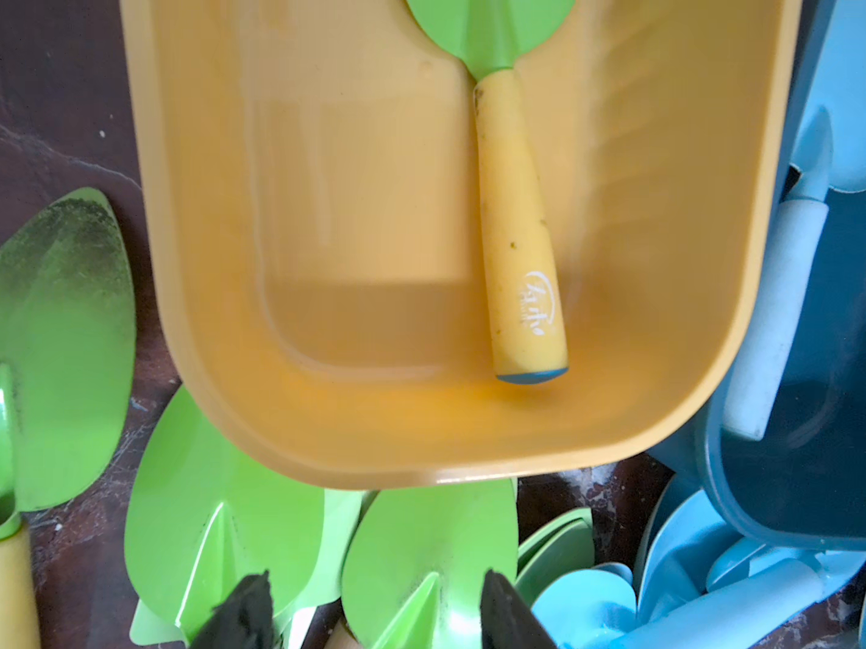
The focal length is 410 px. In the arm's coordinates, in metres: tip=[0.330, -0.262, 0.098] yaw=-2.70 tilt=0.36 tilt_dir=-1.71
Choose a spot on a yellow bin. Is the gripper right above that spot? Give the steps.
Yellow bin: at (300, 105)
Where the gripper would land: (334, 453)
Gap right in the image ≈ -0.010 m
Gap up in the image ≈ 0.127 m
Image right, in the arm's axes = (cos(yaw), sin(yaw)) = (cos(-2.70), sin(-2.70)) = (-0.904, -0.427)
Image up, in the arm's axes = (-sin(yaw), cos(yaw)) = (0.427, -0.904)
Move = gap right · image right + gap up · image up = -0.010 · (-0.904, -0.427) + 0.127 · (0.427, -0.904) = (0.063, -0.111) m
Target = tip + move = (0.330, -0.262) + (0.063, -0.111) = (0.393, -0.373) m
Length of the move = √(0.063² + (-0.111)²) = 0.128 m
Lined up (within 0.02 m)? 0.128 ≥ 0.02, so no
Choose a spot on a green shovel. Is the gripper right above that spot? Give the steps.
Green shovel: at (28, 389)
Where the gripper would land: (334, 453)
Gap right in the image ≈ -0.099 m
Gap up in the image ≈ 0.036 m
Image right, in the arm's axes = (cos(yaw), sin(yaw)) = (cos(-2.70), sin(-2.70)) = (-0.904, -0.427)
Image up, in the arm's axes = (-sin(yaw), cos(yaw)) = (0.427, -0.904)
Move = gap right · image right + gap up · image up = -0.099 · (-0.904, -0.427) + 0.036 · (0.427, -0.904) = (0.105, 0.010) m
Target = tip + move = (0.330, -0.262) + (0.105, 0.010) = (0.435, -0.252) m
Length of the move = √(0.105² + 0.010²) = 0.105 m
Lined up (within 0.02 m)? 0.105 ≥ 0.02, so no
